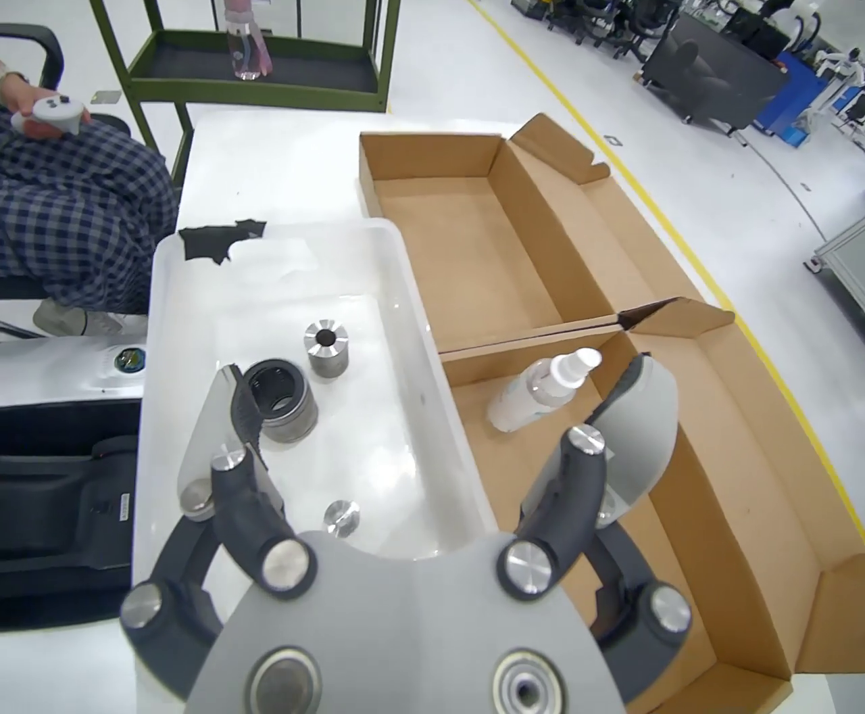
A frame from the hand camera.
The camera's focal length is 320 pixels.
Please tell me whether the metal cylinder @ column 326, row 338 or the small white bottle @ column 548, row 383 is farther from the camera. metal cylinder
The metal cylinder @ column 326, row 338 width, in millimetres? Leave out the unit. 35
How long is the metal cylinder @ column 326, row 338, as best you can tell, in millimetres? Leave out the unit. 55
